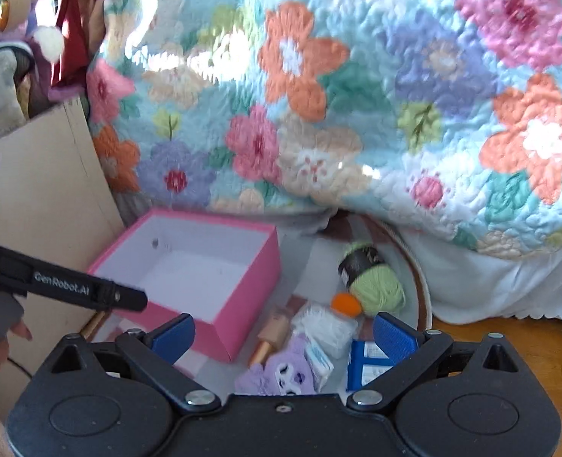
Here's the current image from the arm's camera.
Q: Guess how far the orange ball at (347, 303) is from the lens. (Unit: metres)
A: roughly 0.39 metres
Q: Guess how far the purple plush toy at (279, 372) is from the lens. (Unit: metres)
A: roughly 0.31 metres
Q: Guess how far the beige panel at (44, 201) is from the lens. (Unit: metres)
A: roughly 0.34 metres
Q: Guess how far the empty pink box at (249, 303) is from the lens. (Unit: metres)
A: roughly 0.39 metres
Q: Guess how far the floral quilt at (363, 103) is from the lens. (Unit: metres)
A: roughly 0.30 metres
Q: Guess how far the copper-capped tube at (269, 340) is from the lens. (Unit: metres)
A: roughly 0.36 metres
